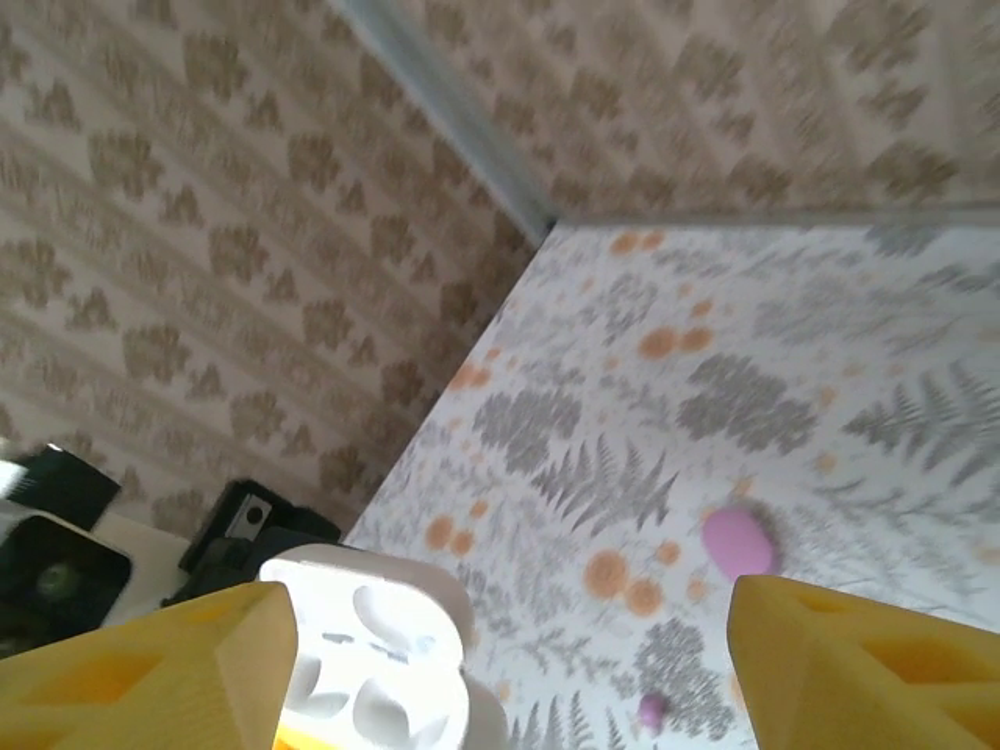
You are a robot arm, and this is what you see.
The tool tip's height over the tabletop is 14.4 inches.
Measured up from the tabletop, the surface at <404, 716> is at 13.3 inches.
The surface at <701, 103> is 4.9 inches above the tabletop.
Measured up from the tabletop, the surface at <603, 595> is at 0.0 inches.
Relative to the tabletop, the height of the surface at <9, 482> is 15.7 inches.
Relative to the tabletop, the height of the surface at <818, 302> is 0.0 inches.
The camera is 17.4 inches above the tabletop.
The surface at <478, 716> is 13.1 inches above the tabletop.
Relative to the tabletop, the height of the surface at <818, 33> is 6.6 inches.
